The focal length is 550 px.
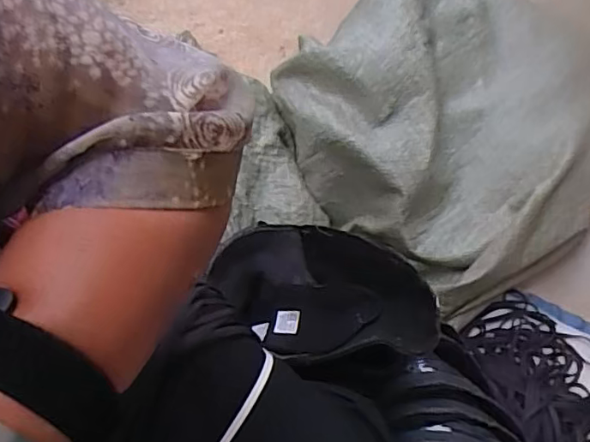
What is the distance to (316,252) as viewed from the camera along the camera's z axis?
60.0 cm

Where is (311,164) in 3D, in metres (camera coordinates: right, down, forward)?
(0.024, -0.081, 0.799)

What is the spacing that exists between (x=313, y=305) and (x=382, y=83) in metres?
0.32

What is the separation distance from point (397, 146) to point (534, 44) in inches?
11.10

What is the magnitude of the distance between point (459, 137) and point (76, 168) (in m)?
0.66

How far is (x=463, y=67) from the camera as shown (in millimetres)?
803

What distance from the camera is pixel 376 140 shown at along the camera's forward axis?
0.74 metres

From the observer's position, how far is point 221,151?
232 mm

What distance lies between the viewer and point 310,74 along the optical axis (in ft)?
2.49

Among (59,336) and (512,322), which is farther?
(512,322)

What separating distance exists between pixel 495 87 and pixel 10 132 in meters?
0.73

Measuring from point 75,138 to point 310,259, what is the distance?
425 mm

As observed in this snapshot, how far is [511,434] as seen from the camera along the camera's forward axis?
1.977ft

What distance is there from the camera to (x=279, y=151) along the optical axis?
2.714ft

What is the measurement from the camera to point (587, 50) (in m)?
0.79

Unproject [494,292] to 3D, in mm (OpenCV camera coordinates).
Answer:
(277, 100, 768)

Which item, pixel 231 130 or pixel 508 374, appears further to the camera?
pixel 508 374

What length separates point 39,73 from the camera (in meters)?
0.19

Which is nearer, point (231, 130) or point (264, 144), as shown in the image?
point (231, 130)

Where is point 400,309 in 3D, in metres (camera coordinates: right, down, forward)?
(0.101, 0.085, 0.531)

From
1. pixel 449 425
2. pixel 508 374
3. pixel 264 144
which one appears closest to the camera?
pixel 449 425

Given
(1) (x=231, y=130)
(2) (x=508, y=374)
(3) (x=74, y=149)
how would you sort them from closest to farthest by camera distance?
1. (3) (x=74, y=149)
2. (1) (x=231, y=130)
3. (2) (x=508, y=374)

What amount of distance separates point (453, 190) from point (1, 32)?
0.68 metres
